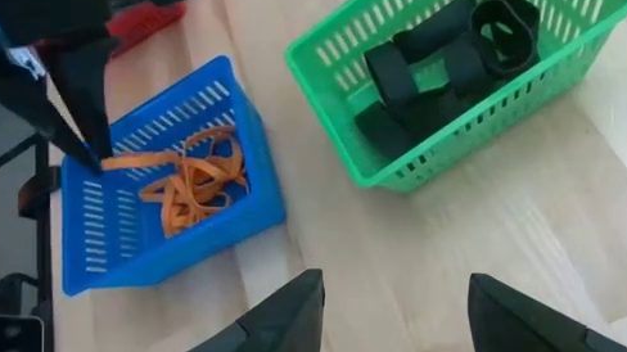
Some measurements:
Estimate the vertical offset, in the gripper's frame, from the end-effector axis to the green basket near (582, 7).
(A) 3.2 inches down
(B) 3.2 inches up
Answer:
(B)
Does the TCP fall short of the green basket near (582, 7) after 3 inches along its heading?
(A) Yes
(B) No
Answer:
(A)
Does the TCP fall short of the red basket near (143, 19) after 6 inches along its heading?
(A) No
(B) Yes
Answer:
(B)
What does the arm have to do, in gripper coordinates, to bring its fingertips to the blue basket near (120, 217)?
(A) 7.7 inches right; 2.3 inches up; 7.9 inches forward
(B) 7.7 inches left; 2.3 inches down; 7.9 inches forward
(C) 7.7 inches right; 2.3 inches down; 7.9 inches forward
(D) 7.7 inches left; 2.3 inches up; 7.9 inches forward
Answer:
(B)
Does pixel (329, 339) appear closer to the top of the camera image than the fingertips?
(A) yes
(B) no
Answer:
(B)
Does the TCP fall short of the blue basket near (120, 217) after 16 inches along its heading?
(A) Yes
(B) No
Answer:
(B)
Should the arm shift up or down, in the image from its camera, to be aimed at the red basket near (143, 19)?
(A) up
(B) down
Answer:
(A)
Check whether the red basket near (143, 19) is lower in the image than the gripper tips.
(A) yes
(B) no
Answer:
(B)
